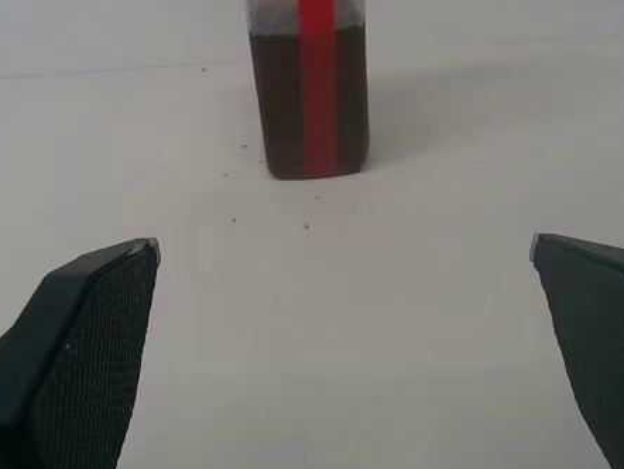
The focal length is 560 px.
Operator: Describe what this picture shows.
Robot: A clear container with dark contents and a red vertical strip stands on a white surface scattered with a few dark specks, with two dark gripper fingers at the left and right edges.
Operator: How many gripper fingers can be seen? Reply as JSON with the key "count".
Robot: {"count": 2}
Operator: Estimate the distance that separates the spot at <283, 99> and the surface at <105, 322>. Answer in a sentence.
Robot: Measured point to point, the spot at <283, 99> and the surface at <105, 322> are 5.7 in apart.
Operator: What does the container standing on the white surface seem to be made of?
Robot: It seems to be made of clear plastic or glass.
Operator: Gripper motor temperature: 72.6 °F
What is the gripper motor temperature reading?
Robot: The gripper motor temperature reads 72.6 °F.
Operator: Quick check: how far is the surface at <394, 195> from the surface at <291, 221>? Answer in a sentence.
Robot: Going straight from the surface at <394, 195> to the surface at <291, 221> covers 1.5 in.
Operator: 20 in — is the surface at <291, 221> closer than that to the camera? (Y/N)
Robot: Y.
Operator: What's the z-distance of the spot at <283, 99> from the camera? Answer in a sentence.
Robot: The z-distance from the camera to the spot at <283, 99> is 8.1 in.
